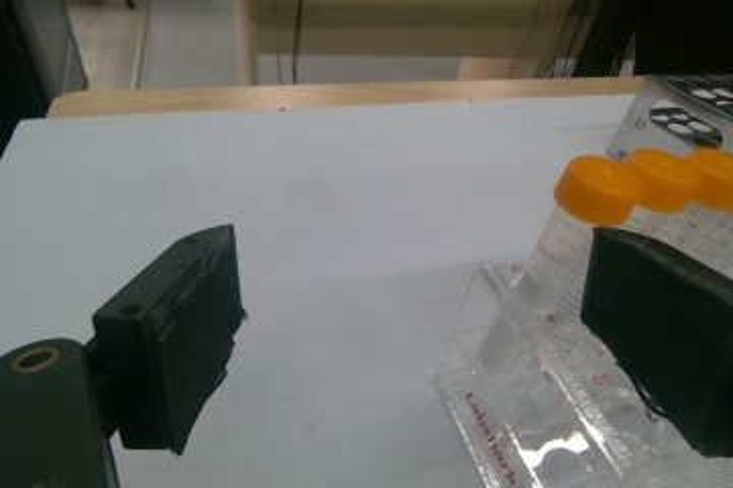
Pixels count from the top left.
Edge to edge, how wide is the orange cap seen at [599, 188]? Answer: 1.9 centimetres.
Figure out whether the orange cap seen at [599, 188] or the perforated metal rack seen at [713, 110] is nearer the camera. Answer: The orange cap.
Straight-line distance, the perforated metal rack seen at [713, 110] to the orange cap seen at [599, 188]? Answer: 29.1 centimetres.
